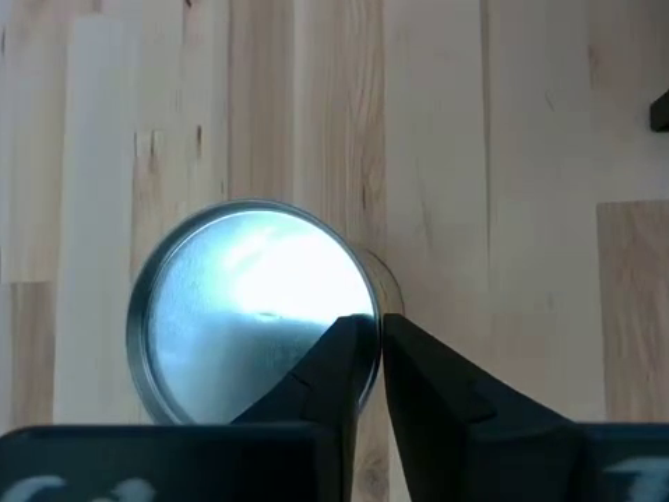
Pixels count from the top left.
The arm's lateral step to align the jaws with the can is 0.029 meters to the left.
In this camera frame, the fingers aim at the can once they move up.
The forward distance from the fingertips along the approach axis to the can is 0.011 meters.
